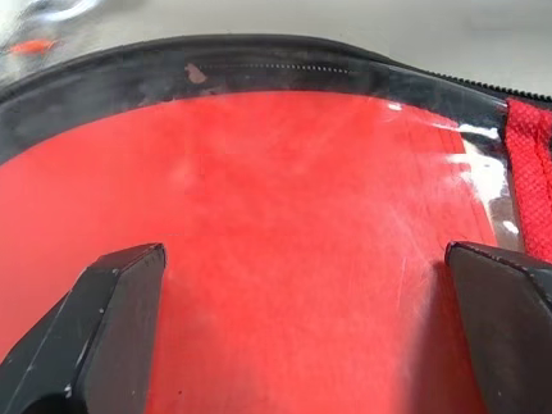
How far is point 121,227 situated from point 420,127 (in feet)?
0.252

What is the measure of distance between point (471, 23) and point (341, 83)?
5.6cm

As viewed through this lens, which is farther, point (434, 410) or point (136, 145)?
point (136, 145)

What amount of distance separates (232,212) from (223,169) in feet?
0.042

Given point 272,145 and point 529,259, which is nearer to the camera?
point 529,259

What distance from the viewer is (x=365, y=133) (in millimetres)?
128

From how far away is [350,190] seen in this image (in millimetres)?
121

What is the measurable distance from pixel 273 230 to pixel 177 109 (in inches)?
1.74

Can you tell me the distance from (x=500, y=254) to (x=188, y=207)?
2.66 inches

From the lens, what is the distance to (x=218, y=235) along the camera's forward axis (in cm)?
11.5

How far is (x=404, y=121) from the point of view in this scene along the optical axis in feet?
0.423

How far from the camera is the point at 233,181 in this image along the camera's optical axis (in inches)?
4.85

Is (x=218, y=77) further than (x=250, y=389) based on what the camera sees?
Yes

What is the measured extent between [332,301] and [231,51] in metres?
0.074

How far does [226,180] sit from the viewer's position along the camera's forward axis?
0.405 ft

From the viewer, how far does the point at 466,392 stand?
91 millimetres

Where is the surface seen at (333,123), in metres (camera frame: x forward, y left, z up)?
(0.130, -0.015, 0.021)

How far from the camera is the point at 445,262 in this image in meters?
0.108

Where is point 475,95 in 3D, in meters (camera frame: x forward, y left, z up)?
(0.129, -0.050, 0.028)

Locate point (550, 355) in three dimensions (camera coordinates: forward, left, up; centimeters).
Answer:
(6.8, -3.7, -2.0)

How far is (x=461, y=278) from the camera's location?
99 millimetres
